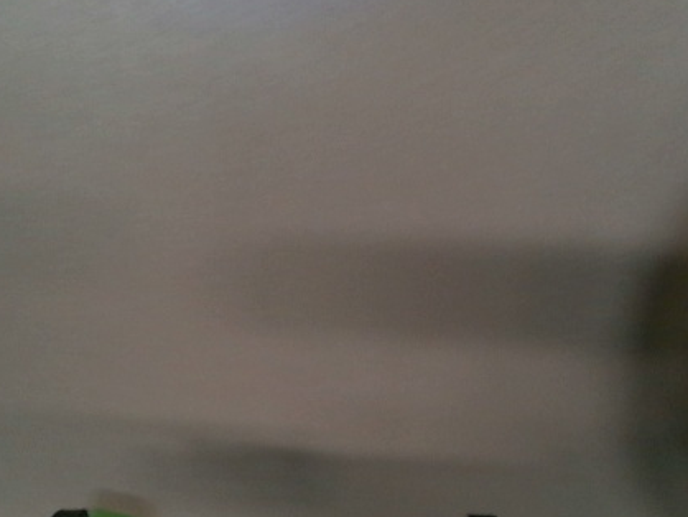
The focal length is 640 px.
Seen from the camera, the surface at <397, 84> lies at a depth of 19 centimeters.
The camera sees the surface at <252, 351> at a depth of 21 centimeters.
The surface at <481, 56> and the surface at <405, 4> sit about 3 centimeters from each other.
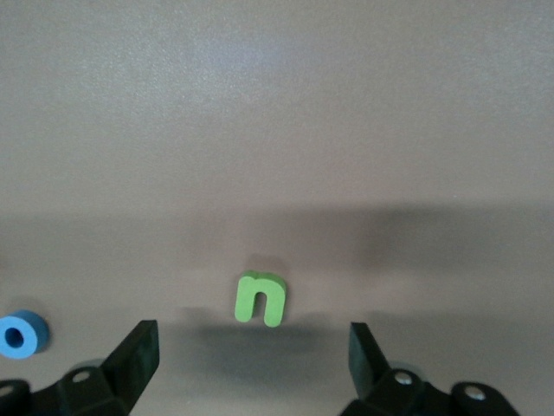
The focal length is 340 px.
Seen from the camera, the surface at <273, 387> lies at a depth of 18 centimeters.
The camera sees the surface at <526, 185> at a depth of 15 centimeters.
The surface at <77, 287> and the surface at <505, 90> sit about 23 centimeters from each other.
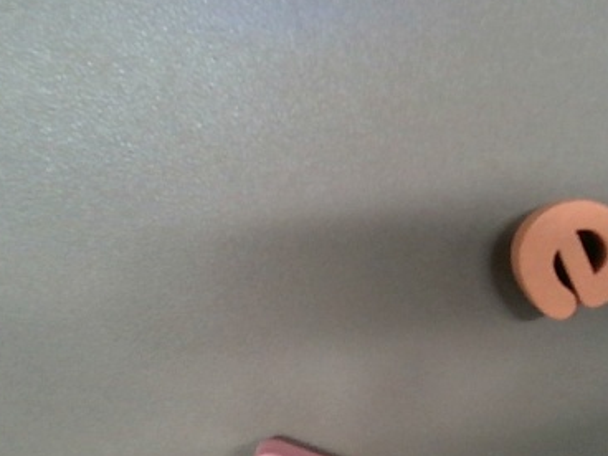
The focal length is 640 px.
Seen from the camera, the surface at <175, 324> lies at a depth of 15 centimeters.
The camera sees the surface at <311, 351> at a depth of 15 centimeters.
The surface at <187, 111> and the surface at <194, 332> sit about 5 centimeters from each other.
